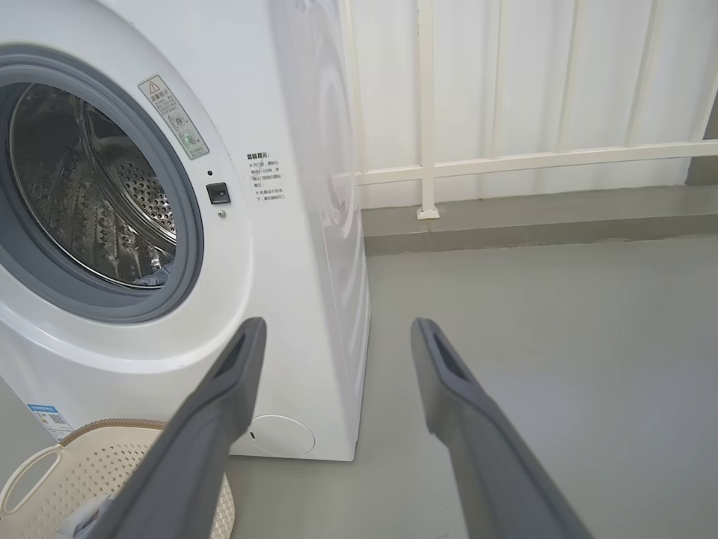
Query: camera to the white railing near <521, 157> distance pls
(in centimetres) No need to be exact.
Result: approximately 110 centimetres
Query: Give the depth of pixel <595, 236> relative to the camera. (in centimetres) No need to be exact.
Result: approximately 106 centimetres
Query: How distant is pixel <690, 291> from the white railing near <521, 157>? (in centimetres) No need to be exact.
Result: approximately 52 centimetres
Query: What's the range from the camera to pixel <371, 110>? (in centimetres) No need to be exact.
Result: approximately 107 centimetres
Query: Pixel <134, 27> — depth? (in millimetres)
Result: approximately 283 millimetres
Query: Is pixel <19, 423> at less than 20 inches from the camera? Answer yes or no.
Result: no
